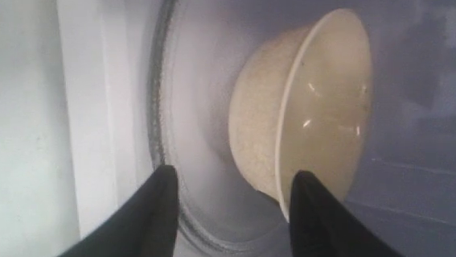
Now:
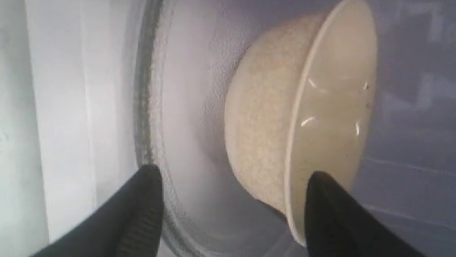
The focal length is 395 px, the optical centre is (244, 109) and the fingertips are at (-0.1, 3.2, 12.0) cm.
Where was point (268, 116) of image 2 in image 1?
[261, 115]
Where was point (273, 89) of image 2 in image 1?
[265, 91]
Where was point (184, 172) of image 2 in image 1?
[193, 166]
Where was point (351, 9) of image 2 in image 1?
[338, 20]
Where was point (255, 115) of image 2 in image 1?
[251, 114]
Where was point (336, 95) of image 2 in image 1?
[333, 98]
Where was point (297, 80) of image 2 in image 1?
[285, 83]
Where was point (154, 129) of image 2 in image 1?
[165, 127]
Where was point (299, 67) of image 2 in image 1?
[287, 72]
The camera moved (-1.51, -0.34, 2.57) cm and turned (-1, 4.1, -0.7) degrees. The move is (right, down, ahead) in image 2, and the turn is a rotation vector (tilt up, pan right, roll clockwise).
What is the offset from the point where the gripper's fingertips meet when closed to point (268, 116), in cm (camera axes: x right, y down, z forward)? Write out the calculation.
In image 1: (261, 115)
Lens distortion: small
Corrected for the turn = (261, 115) rotated by (1, -4.1, 0.7) degrees = (233, 108)
Disparity in x = 233 - 268 = -35 px
Pixels from centre = 233 - 244 = -11 px
Depth = (focal length * move right - pixels from centre * move ahead) / disparity = (395 * (-1.51) - (-11) * 2.57) / (-35) = (-596.45 - (-28.27)) / (-35) = -568.18 / (-35) = 16.2 cm
Right of the camera = (x - centre x) * depth / focal length = (268 - 244) * 16.2 / 395 = 1.0 cm
Down from the camera = (y - centre y) * depth / focal length = (116 - 109) * 16.2 / 395 = 0.3 cm
From the fingertips = (right, down, depth) - fingertips = (1.0, 0.3, 16.2) - (-0.1, 3.2, 12.0) = (1.1, -2.9, 4.2) cm
Is that point where the fingertips would close? no
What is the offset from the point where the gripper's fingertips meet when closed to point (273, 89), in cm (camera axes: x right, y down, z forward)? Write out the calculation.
In image 1: (265, 91)
Lens distortion: small
Corrected for the turn = (265, 91) rotated by (1, -4.1, 0.7) degrees = (237, 84)
Disparity in x = 237 - 273 = -36 px
Pixels from centre = 237 - 244 = -7 px
Depth = (focal length * move right - pixels from centre * move ahead) / disparity = (395 * (-1.51) - (-7) * 2.57) / (-36) = (-596.45 - (-17.99)) / (-36) = -578.46 / (-36) = 16.1 cm
Right of the camera = (x - centre x) * depth / focal length = (273 - 244) * 16.1 / 395 = 1.2 cm
Down from the camera = (y - centre y) * depth / focal length = (89 - 109) * 16.1 / 395 = -0.8 cm
From the fingertips = (right, down, depth) - fingertips = (1.2, -0.8, 16.1) - (-0.1, 3.2, 12.0) = (1.3, -4.0, 4.1) cm
Is that point where the fingertips would close? no
